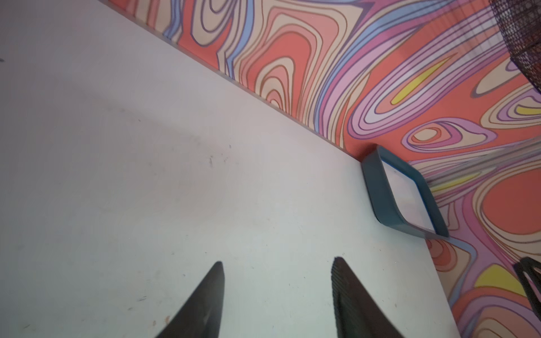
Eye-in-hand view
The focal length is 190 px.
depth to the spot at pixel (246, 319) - 0.25 m
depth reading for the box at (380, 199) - 0.54 m
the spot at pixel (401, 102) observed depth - 0.51 m
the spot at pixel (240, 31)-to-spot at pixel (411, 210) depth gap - 0.25 m
